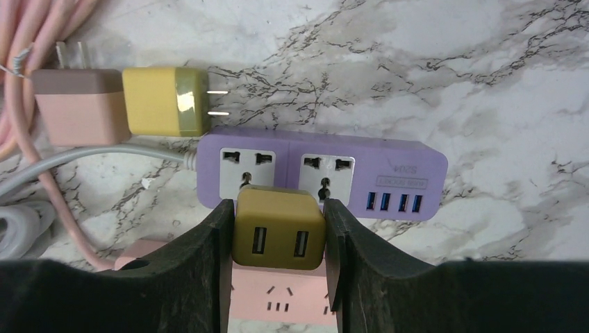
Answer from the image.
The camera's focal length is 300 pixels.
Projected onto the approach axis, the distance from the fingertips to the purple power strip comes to forty millimetres.
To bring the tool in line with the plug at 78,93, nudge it left.
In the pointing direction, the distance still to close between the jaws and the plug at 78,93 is sixty-four millimetres.
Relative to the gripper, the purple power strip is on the right.
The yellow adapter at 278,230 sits one hundred twenty millimetres from the camera.
